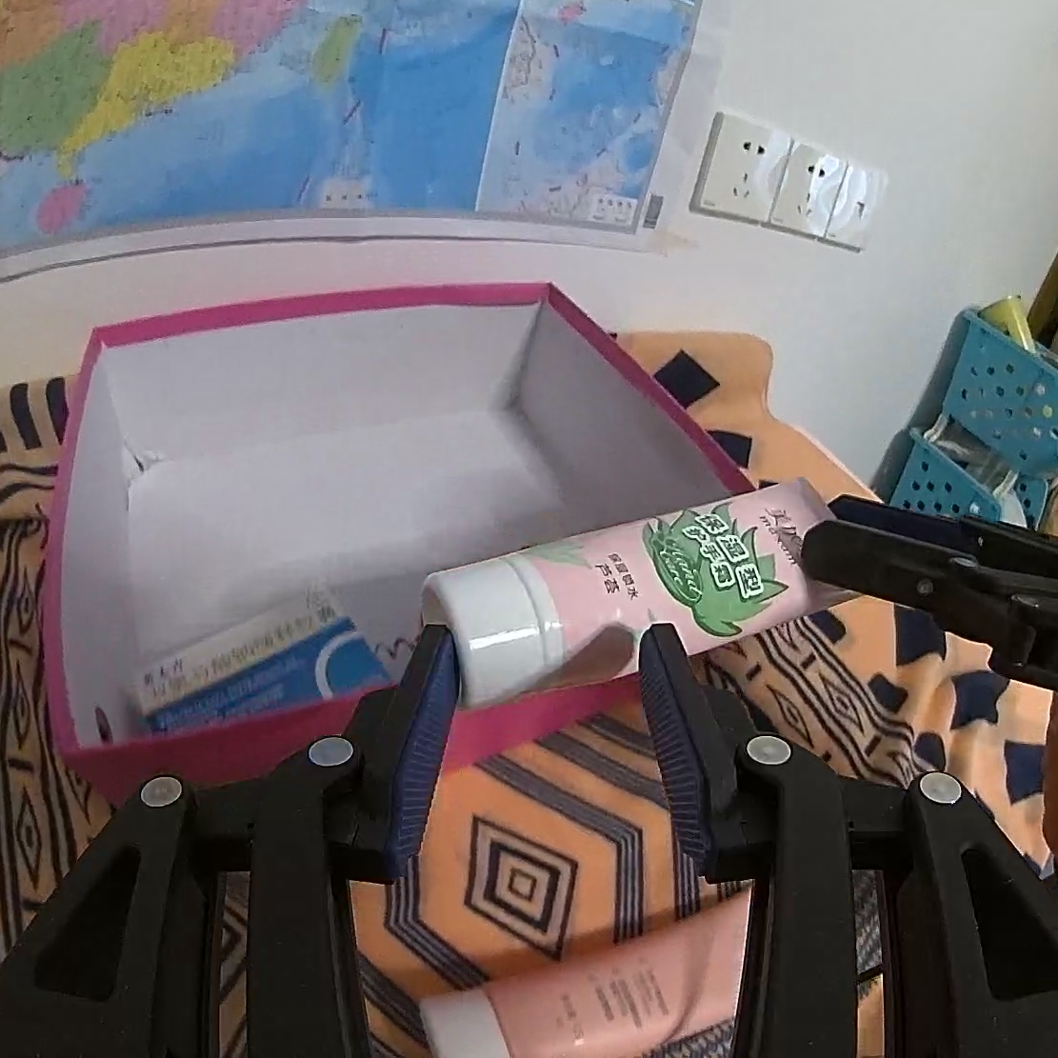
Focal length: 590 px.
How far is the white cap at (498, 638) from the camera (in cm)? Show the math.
True size ≈ 3.0 cm
Opposite edges: (470, 565), (520, 695)
Size in pixels = √((520 − 470)² + (695 − 565)²) = 139 px
Depth = focal length × true size / size in pixels = 590 × 3.0 / 139 = 12.7 cm
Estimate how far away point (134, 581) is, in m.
0.26
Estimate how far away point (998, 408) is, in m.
0.68
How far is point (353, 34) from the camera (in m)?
0.25
